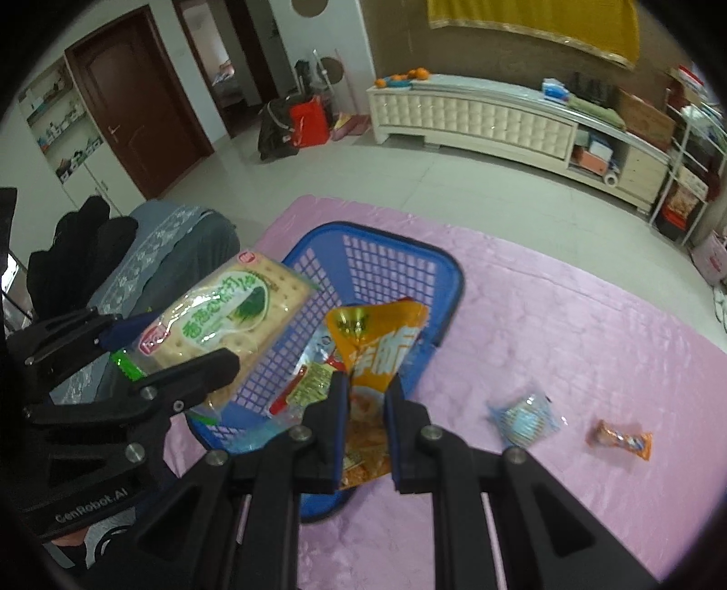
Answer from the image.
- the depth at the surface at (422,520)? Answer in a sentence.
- The z-distance from the camera to the surface at (422,520) is 22.2 cm.
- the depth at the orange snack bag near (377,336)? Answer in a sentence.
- The z-distance from the camera to the orange snack bag near (377,336) is 12.1 cm.
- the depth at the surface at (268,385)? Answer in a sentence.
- The z-distance from the camera to the surface at (268,385) is 30.3 cm.
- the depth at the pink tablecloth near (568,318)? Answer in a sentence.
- The z-distance from the camera to the pink tablecloth near (568,318) is 30.8 cm.
